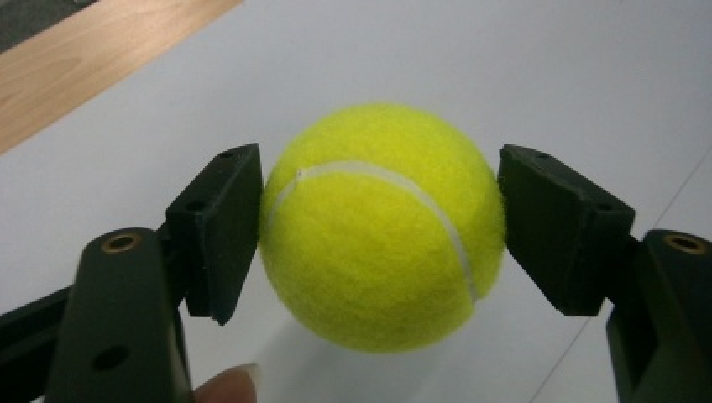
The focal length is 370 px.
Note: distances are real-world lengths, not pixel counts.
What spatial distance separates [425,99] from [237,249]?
0.183m

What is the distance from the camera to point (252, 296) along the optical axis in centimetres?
18.8

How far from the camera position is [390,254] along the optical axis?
0.072 m

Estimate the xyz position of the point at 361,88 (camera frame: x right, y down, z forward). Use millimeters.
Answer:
(4, -74, 238)

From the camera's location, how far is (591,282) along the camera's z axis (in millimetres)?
78

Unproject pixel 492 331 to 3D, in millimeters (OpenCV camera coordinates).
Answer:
(70, 66, 186)

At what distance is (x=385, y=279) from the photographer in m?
0.073

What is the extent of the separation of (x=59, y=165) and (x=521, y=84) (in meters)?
0.293

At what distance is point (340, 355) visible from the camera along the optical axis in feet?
0.586

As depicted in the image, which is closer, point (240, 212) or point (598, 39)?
point (240, 212)

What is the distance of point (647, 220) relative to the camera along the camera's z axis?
21.2cm

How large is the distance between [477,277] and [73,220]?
0.718 ft

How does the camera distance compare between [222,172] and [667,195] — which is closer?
[222,172]

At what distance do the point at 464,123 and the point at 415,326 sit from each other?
178 millimetres

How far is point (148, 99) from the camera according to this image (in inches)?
9.10

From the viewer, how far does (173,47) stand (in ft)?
0.814

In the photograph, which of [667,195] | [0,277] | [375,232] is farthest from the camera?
[667,195]
